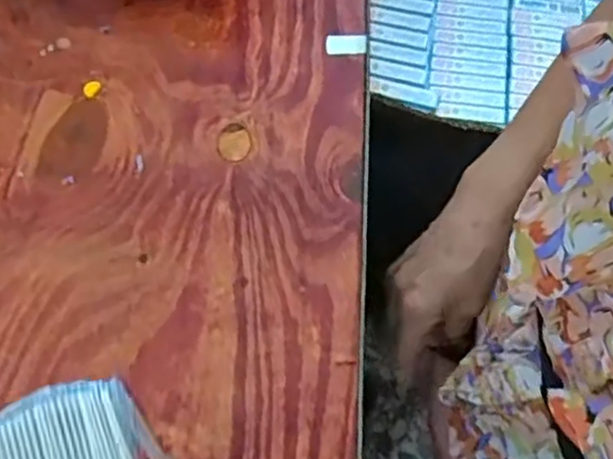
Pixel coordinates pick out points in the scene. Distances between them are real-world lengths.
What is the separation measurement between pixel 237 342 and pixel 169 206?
106 mm

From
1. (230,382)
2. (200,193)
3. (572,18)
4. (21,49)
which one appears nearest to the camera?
(230,382)

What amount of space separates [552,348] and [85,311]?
28.4 cm

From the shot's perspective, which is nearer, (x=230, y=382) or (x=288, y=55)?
(x=230, y=382)

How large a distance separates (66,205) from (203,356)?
0.14 meters

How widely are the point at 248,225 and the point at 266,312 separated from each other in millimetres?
60

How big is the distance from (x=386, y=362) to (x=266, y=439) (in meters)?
0.66

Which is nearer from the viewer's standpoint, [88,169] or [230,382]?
[230,382]

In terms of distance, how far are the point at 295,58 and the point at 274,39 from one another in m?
0.02

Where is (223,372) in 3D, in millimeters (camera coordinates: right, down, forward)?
(-49, 85, 430)

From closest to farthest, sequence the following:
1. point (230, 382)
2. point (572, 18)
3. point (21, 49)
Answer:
1. point (230, 382)
2. point (21, 49)
3. point (572, 18)

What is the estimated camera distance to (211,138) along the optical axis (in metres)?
0.48

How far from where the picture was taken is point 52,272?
458 millimetres

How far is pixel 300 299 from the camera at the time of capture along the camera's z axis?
1.441 feet

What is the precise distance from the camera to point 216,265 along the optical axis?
452 mm

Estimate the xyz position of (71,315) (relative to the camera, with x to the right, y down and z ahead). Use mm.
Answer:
(-145, 51, 447)

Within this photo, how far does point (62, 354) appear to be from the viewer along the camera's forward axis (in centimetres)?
44.0

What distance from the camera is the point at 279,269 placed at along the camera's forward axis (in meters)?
0.45

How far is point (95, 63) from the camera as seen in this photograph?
1.678ft

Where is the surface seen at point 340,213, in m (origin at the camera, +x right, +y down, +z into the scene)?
(0.024, -0.012, 0.457)

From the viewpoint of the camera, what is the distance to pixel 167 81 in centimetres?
50.3

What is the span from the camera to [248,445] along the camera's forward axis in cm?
41.5

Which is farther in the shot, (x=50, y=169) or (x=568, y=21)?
(x=568, y=21)
